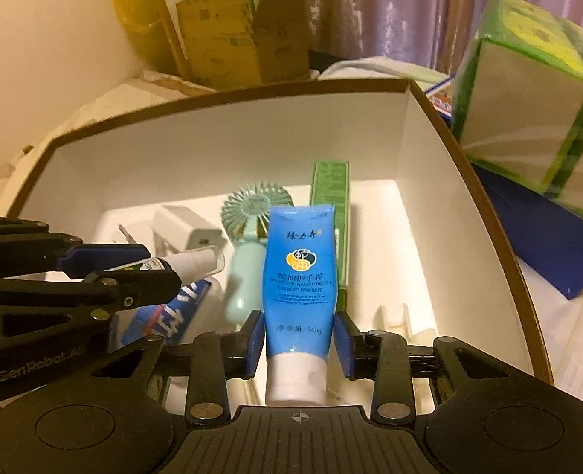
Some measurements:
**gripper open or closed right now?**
closed on an object

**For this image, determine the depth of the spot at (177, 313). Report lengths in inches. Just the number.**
8.6

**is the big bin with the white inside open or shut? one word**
open

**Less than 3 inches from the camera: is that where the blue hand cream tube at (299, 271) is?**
No.

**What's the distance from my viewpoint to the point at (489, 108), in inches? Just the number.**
6.4

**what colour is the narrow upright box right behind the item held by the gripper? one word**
green

